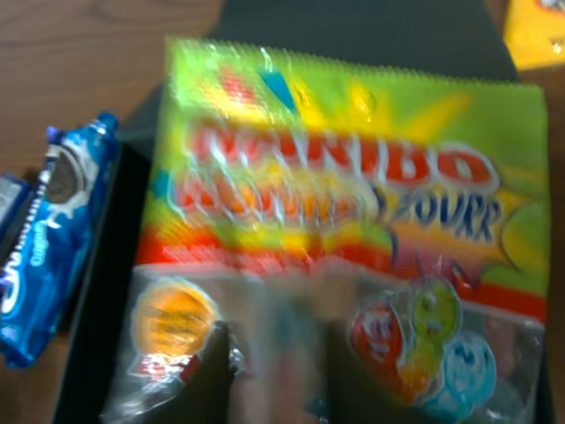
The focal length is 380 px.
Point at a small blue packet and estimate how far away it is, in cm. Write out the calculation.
Position in the image: (39, 275)
Endpoints: (6, 356), (95, 119)
Apparent size = sqrt((95 - 6)^2 + (356 - 119)^2) = 253 px
Real size ≈ 17.8 cm
Depth = focal length * real size / apparent size = 380 * 17.8 / 253 = 26.7 cm
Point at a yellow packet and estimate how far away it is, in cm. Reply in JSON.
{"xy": [557, 30], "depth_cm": 21.3}
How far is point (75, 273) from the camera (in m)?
0.280
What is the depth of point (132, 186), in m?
0.222
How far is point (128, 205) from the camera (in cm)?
21.9
